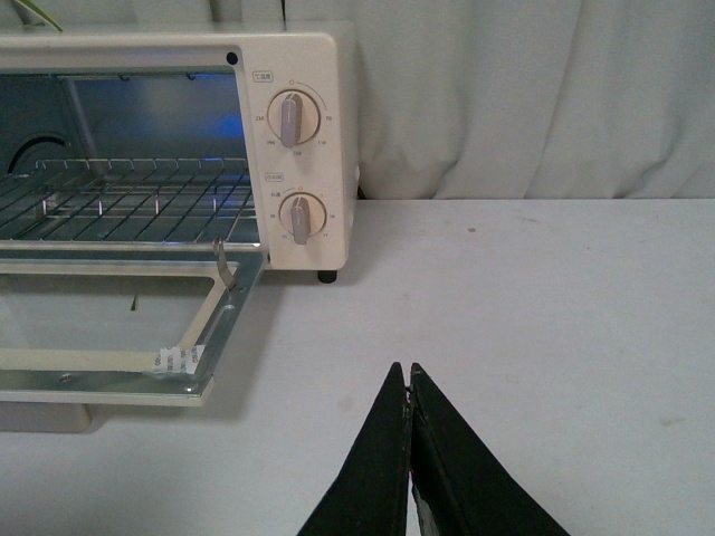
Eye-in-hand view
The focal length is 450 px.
what is distance of the surface at [526, 189] to the camera
Answer in cm. Answer in a sentence. Answer: The camera is 55.6cm from the surface at [526, 189].
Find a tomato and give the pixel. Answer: I'd need a view that shows the tomato, and this one doesn't.
Length of the straight line joining the surface at [628, 341] and the surface at [287, 166], in cm? Answer in a sentence. Answer: The distance is about 29.2cm.
Where in the image do you see a grey curtain, and how far from the camera (in cm)? Answer: [536, 91], 47.4cm
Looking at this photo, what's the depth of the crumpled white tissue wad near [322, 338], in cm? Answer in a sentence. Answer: I can't tell, because I don't see any crumpled white tissue wad.
Range to the oven near [330, 146], in cm? Answer in a sentence. Answer: Its depth is about 31.7cm.
